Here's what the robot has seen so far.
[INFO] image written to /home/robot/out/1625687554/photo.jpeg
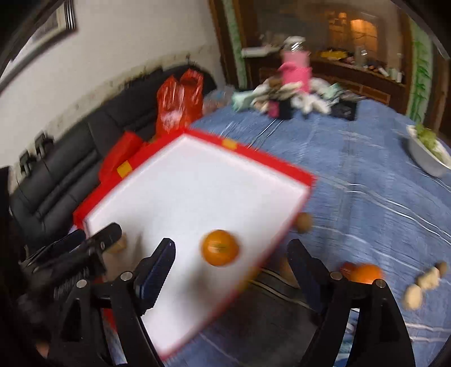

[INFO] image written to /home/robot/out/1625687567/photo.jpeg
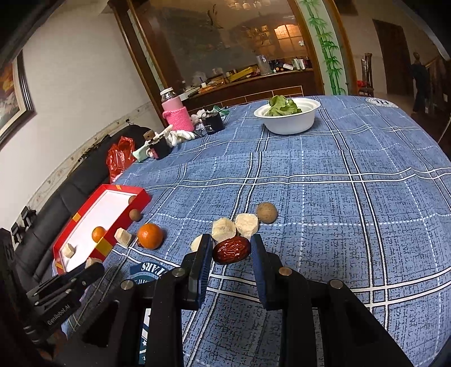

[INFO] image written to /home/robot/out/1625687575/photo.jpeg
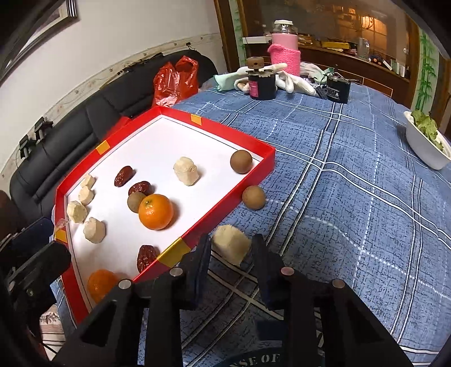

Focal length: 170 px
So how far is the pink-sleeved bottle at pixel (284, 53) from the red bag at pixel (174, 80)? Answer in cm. 60.3 centimetres
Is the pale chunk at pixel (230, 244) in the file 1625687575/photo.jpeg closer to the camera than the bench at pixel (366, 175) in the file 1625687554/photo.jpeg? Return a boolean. true
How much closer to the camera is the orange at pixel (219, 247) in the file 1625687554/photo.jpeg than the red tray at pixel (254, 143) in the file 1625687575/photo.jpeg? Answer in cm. 3.7 centimetres
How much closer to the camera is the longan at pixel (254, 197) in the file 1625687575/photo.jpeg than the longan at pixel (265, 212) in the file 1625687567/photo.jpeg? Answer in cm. 3.1 centimetres
